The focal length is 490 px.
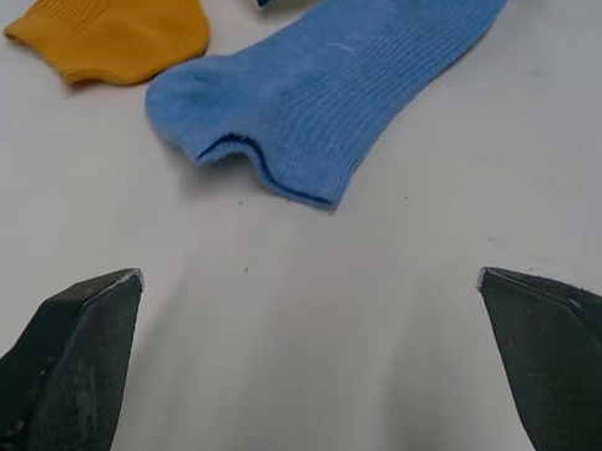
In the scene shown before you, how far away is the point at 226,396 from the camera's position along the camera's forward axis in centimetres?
14.0

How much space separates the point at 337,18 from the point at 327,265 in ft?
0.433

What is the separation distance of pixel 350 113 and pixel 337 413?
0.378 ft

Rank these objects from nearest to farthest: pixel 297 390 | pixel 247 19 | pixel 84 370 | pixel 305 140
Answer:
1. pixel 84 370
2. pixel 297 390
3. pixel 305 140
4. pixel 247 19

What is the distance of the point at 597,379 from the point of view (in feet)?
0.222

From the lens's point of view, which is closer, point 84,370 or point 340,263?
point 84,370

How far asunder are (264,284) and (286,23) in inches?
5.69

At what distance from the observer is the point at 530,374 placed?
0.086m

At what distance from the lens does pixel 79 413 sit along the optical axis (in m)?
0.066

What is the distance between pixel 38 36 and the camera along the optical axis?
0.218 m

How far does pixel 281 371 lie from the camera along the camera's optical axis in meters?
0.145

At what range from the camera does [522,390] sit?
0.290ft

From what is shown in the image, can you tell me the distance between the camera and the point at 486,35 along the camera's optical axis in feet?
0.806

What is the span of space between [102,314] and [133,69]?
0.538 feet

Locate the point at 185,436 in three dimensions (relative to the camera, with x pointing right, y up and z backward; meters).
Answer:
(-0.032, -0.058, -0.133)

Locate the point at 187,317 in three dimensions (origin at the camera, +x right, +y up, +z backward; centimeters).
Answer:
(-3.6, -2.9, -15.5)

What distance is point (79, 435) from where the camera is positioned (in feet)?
0.216

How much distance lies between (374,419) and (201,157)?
0.096 m

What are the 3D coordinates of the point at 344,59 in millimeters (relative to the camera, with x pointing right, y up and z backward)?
(19, 72, -218)

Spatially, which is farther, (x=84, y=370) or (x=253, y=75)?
(x=253, y=75)

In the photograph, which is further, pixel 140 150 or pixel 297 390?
pixel 140 150

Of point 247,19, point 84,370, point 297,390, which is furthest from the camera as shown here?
point 247,19

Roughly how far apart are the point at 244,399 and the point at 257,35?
0.573 ft
